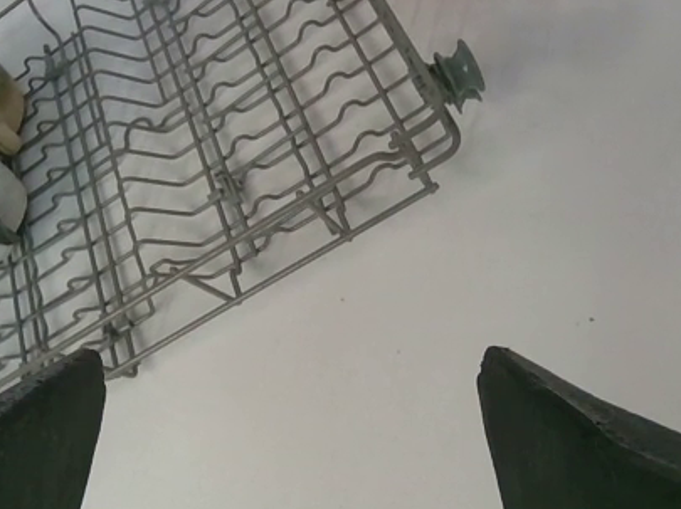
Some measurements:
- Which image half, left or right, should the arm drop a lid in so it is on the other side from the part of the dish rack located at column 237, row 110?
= right
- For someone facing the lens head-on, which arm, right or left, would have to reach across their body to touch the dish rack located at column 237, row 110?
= left
